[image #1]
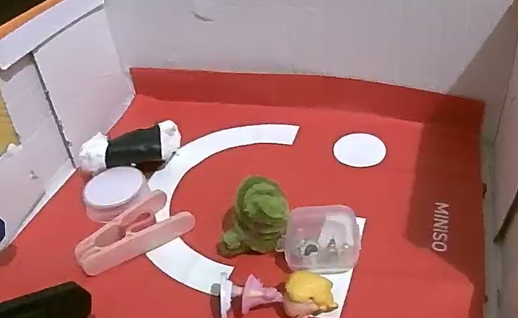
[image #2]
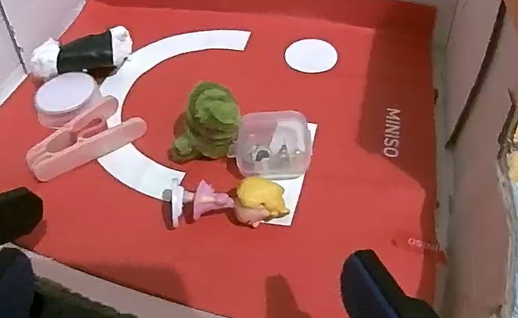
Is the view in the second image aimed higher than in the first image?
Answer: No.
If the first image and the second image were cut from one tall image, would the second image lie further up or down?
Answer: Down.
